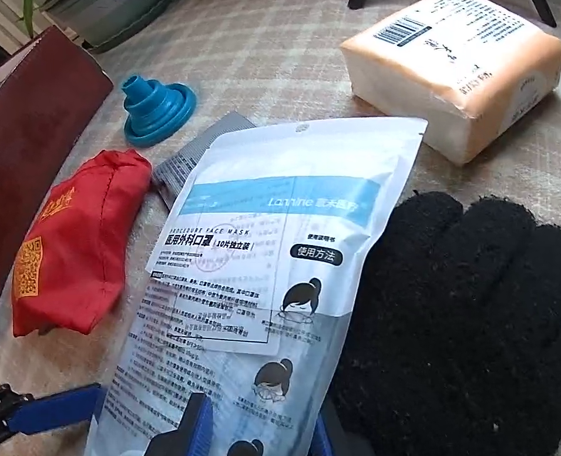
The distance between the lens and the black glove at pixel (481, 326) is nine centimetres.
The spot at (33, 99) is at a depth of twenty-six centimetres.
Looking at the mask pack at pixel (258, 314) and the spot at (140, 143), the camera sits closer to the mask pack at pixel (258, 314).
